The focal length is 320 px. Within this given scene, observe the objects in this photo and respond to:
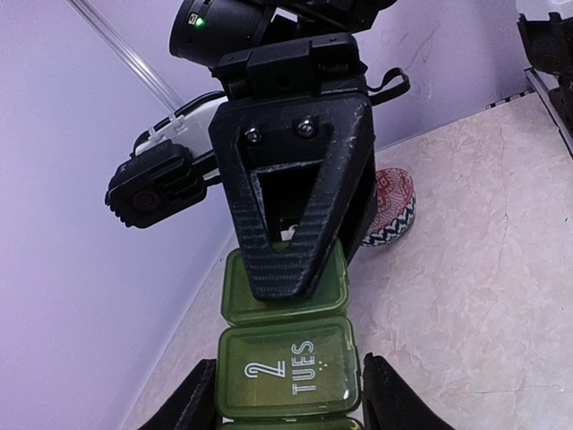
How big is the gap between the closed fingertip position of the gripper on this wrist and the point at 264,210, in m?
0.055

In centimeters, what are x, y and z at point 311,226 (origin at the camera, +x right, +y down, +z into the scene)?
(0.7, 0.3, 9.8)

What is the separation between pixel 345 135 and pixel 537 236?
0.853ft

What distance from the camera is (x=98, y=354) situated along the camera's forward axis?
51.5cm

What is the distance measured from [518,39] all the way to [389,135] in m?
0.338

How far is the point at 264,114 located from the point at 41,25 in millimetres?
845

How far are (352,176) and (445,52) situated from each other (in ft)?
1.704

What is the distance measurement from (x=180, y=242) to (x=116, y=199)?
0.584 m

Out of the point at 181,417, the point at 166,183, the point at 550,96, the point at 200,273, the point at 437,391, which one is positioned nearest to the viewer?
the point at 181,417

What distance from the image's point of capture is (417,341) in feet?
0.865

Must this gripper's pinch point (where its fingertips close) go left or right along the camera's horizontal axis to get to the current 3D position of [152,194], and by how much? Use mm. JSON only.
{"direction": "left", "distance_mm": 75}

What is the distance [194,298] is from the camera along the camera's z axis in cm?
66.1

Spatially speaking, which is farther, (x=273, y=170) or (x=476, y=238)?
(x=476, y=238)

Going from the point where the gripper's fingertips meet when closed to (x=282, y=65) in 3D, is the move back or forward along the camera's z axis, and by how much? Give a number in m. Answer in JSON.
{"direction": "forward", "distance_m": 0.030}

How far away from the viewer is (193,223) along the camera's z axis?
0.753 meters

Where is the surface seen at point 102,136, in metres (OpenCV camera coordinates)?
(-0.423, -0.180, 0.626)

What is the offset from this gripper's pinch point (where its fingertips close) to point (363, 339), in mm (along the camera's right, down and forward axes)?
(78, 79, 214)

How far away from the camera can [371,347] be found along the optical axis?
295 mm

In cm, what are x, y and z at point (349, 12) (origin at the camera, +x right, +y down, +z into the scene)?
(3.8, -12.4, 16.5)

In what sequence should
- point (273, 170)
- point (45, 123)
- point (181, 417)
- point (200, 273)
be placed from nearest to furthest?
point (181, 417), point (273, 170), point (45, 123), point (200, 273)

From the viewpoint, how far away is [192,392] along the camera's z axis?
0.072 metres

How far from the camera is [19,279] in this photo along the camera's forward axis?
1.436 feet

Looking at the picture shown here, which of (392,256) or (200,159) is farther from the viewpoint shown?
(392,256)

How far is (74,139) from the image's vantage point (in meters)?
0.574

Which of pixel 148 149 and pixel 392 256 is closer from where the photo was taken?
pixel 148 149

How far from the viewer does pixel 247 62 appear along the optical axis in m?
0.129

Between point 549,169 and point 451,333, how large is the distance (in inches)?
8.66
